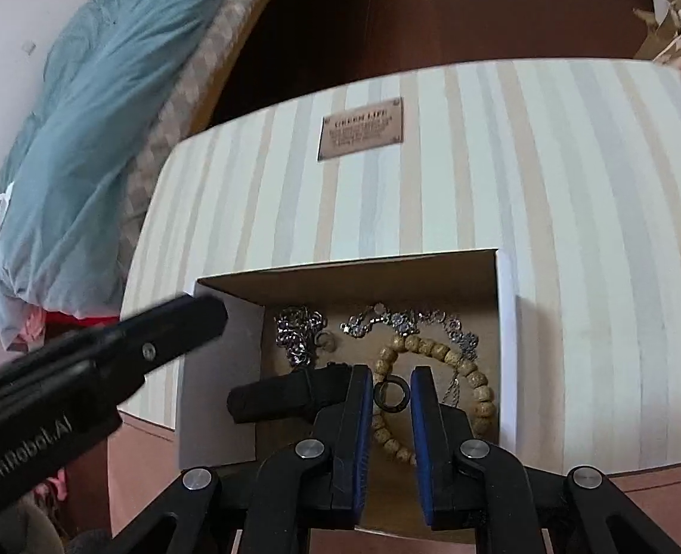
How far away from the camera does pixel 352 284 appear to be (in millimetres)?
193

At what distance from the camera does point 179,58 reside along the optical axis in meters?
0.496

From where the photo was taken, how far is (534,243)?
0.636 feet

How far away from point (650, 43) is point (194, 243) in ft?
2.734

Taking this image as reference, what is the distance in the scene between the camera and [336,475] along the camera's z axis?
74 millimetres

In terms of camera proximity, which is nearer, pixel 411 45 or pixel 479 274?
pixel 479 274

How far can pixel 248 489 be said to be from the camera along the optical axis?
73 mm

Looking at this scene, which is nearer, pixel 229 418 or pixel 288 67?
pixel 229 418

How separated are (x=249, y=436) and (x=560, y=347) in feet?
0.687

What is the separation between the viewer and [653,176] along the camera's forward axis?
16.4 centimetres

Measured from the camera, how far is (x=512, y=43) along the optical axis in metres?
0.761

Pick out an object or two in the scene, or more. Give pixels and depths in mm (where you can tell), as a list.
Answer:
- striped tabletop (602,248): 173 mm
- teal quilt (113,117): 406 mm
- open cardboard box (501,332)
- brown plaque (364,129): 281 mm
- dark ring (392,394)
- wooden bead bracelet (471,374)

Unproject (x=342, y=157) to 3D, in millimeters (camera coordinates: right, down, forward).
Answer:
(0, -94, 282)

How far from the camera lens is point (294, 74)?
111.3cm

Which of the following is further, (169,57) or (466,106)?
(169,57)

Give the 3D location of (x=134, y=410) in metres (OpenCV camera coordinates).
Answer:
(-0.221, 0.136, 0.325)

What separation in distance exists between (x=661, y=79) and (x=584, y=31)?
0.827 m

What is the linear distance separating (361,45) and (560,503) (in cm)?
123.7
